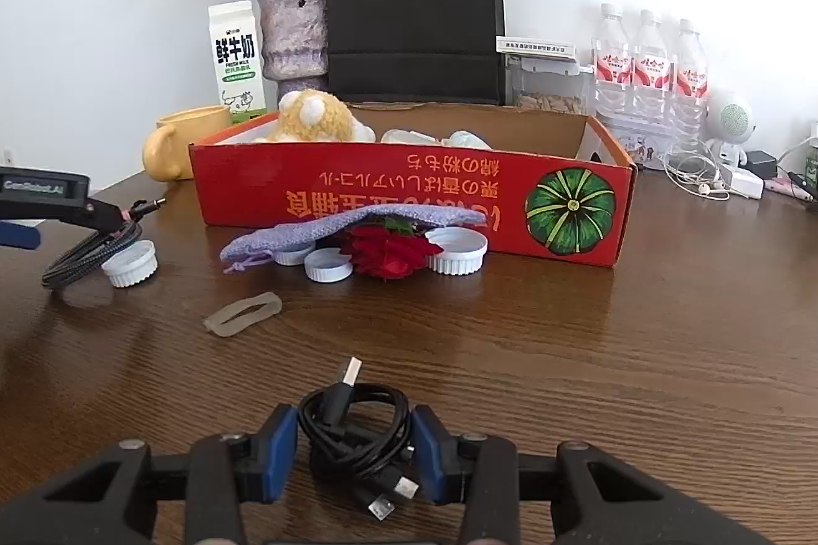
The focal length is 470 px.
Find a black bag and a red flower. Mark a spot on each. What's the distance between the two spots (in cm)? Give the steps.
Black bag: pixel (416, 10), depth ~ 54.6 cm
Red flower: pixel (385, 254), depth ~ 25.6 cm
Gap in the image plane ~ 39.0 cm
Depth gap = 54.6 - 25.6 = 29.0 cm
Distance = sqrt(gap in the image plane**2 + depth gap**2) = sqrt(39.0**2 + 29.0**2) = 48.6 cm
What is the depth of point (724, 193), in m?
0.432
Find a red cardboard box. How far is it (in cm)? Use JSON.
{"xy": [555, 183], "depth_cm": 26.2}
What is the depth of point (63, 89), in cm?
102.1
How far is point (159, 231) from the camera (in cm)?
38.3
